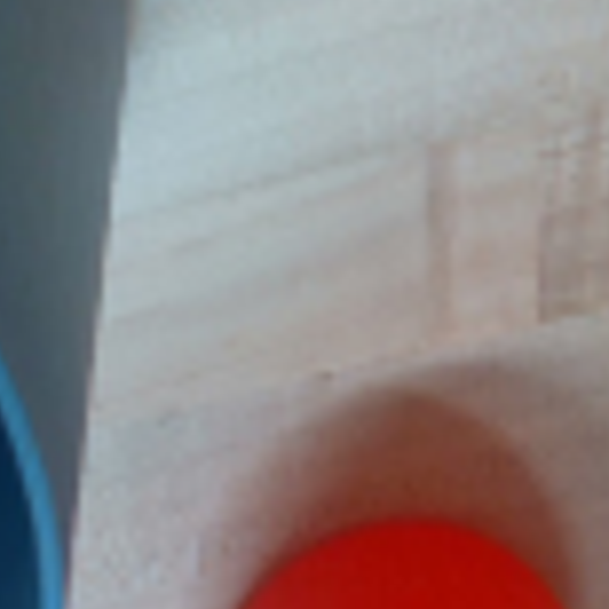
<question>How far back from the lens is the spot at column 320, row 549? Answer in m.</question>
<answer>0.226 meters</answer>
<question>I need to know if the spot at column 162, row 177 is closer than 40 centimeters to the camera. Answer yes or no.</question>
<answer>yes</answer>
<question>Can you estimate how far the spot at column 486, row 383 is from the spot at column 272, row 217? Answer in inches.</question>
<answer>2.2 inches</answer>
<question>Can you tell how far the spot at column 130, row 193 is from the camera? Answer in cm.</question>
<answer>19.2 centimeters</answer>
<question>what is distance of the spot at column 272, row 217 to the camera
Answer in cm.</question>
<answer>19.7 centimeters</answer>
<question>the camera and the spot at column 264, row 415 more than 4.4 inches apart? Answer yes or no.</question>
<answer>yes</answer>
